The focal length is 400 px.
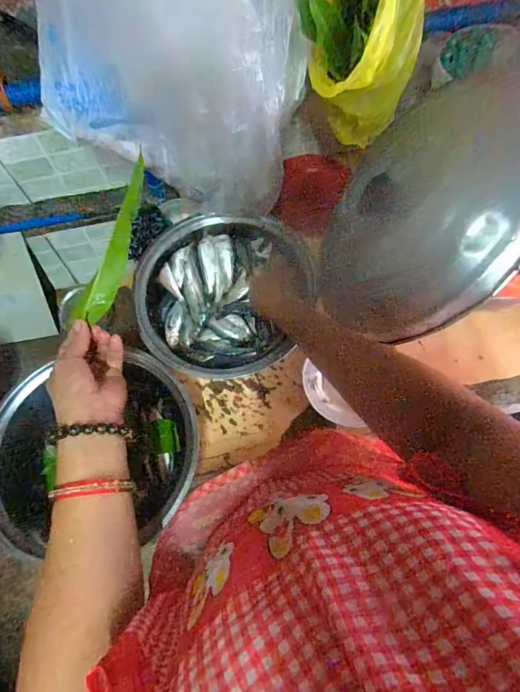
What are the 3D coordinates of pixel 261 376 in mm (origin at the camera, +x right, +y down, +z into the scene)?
(2, 45, 585)

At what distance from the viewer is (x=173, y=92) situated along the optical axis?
0.401 meters

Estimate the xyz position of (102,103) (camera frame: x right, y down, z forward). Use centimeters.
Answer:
(-16.7, -25.9, 42.1)

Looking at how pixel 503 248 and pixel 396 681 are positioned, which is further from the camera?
pixel 503 248

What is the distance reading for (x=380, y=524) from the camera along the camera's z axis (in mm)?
224

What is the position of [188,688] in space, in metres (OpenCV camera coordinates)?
(-0.035, 0.169, 0.195)

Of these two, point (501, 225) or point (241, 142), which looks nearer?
point (501, 225)

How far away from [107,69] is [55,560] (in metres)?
0.453

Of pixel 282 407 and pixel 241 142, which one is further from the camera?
pixel 282 407

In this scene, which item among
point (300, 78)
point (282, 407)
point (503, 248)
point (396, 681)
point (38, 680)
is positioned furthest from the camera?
point (282, 407)

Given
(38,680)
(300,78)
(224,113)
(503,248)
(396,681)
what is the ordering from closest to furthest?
(396,681)
(38,680)
(503,248)
(224,113)
(300,78)

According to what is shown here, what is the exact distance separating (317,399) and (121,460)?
28.2 centimetres

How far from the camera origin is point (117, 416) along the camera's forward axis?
37.9 cm

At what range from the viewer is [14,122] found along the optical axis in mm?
583

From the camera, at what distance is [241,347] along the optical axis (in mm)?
568

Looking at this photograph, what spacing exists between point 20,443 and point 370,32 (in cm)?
60.3

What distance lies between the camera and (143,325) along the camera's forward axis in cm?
54.0

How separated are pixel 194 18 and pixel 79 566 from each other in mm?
472

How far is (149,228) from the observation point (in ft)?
2.079

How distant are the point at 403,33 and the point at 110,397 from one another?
474mm

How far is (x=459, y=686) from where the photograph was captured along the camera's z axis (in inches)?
5.78

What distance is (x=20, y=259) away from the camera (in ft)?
2.374

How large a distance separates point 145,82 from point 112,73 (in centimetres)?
3.3
